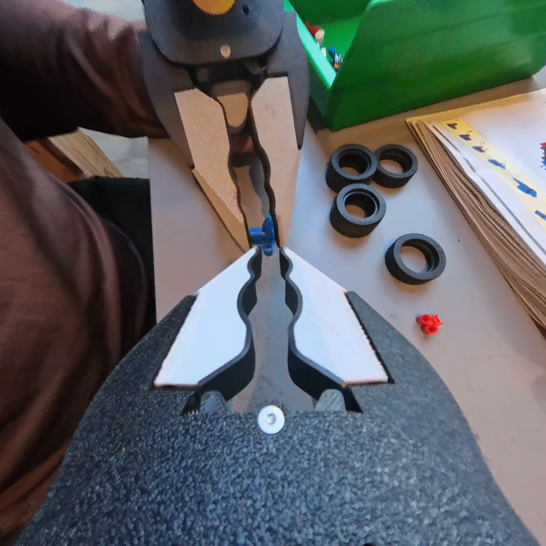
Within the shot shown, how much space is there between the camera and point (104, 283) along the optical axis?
8.94 inches

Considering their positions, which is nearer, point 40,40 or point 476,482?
point 476,482

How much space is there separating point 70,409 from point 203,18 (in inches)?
11.79

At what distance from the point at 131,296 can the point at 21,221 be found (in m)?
0.112

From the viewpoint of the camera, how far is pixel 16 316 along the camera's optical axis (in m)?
0.162

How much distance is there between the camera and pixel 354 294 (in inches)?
3.83

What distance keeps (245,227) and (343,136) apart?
0.579ft

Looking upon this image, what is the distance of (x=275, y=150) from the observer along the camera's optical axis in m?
0.143

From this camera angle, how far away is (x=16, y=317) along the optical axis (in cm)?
16.1

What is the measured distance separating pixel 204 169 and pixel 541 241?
0.815 ft

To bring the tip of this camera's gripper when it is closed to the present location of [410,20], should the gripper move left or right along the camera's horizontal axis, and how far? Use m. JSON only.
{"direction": "right", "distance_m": 0.099}

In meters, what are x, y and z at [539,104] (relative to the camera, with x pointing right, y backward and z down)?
(0.289, -0.249, -0.183)

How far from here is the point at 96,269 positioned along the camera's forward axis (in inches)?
8.75

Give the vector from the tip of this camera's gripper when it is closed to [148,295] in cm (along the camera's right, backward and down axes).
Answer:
(-15.6, -13.6, 4.3)

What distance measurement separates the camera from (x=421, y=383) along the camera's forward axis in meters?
0.063

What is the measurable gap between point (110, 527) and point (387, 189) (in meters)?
0.262

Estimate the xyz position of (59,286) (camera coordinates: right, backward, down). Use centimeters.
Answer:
(-17.3, -18.6, 1.1)

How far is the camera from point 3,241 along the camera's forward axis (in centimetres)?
16.1

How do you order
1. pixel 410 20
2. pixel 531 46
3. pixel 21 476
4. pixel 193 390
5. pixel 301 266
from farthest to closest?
pixel 531 46 → pixel 21 476 → pixel 410 20 → pixel 301 266 → pixel 193 390

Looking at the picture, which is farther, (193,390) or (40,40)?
(40,40)

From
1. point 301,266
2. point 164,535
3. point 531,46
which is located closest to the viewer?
point 164,535

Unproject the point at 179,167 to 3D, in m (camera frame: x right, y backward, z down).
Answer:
(-0.095, -0.233, -0.108)

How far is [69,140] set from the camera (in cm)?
64.1

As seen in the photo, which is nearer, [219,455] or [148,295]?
[219,455]

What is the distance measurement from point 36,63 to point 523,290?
0.467 m

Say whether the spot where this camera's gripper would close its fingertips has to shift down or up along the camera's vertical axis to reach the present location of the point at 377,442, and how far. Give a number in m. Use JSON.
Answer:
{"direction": "down", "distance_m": 0.050}

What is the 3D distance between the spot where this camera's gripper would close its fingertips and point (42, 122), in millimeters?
319
